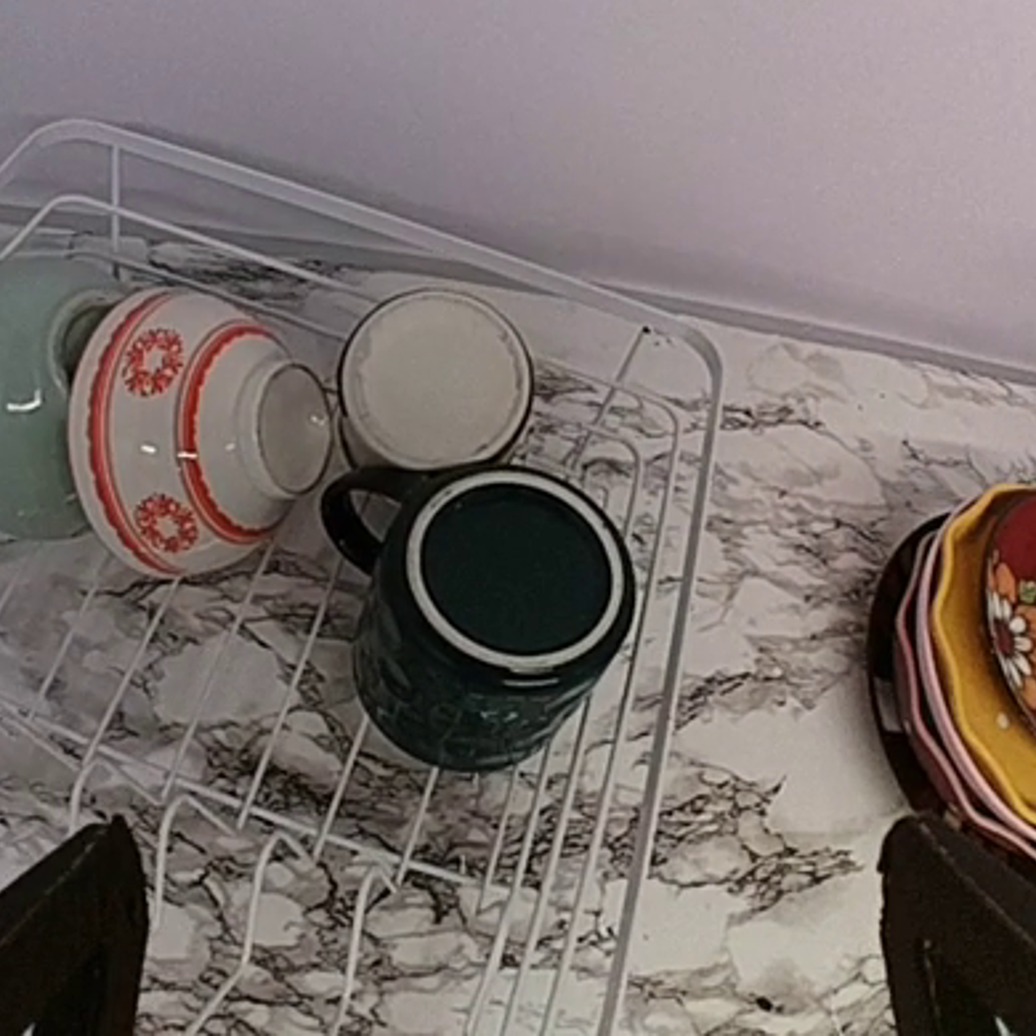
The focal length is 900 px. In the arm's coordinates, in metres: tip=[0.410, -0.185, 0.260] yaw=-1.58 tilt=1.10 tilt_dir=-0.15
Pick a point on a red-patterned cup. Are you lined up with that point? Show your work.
Red-patterned cup: at (200, 431)
Going straight down, the gripper lands at: (337, 968)
Error right in the image ≈ -0.066 m
Error up in the image ≈ 0.161 m
Image right, in the arm's axes = (cos(yaw), sin(yaw)) = (cos(-1.58), sin(-1.58)) = (-0.009, -1.000)
Image up, in the arm's axes = (-sin(yaw), cos(yaw)) = (1.000, -0.009)
Move = error right × image right + error up × image up = -0.066 × (-0.009, -1.000) + 0.161 × (1.000, -0.009) = (0.162, 0.065) m
New position = tip + move = (0.410, -0.185) + (0.162, 0.065) = (0.572, -0.120) m
Distance to move = √(0.162² + 0.065²) = 0.175 m
Lined up (within 0.02 m)? 0.175 ≥ 0.02, so no
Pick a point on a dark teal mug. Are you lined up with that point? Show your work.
Dark teal mug: at (500, 599)
Going straight down, the gripper lands at: (337, 968)
Error right in the image ≈ 0.034 m
Error up in the image ≈ 0.106 m
Image right, in the arm's axes = (cos(yaw), sin(yaw)) = (cos(-1.58), sin(-1.58)) = (-0.009, -1.000)
Image up, in the arm's axes = (-sin(yaw), cos(yaw)) = (1.000, -0.009)
Move = error right × image right + error up × image up = 0.034 × (-0.009, -1.000) + 0.106 × (1.000, -0.009) = (0.106, -0.035) m
New position = tip + move = (0.410, -0.185) + (0.106, -0.035) = (0.516, -0.220) m
Distance to move = √(0.106² + (-0.035)²) = 0.112 m
Lined up (within 0.02 m)? 0.112 ≥ 0.02, so no
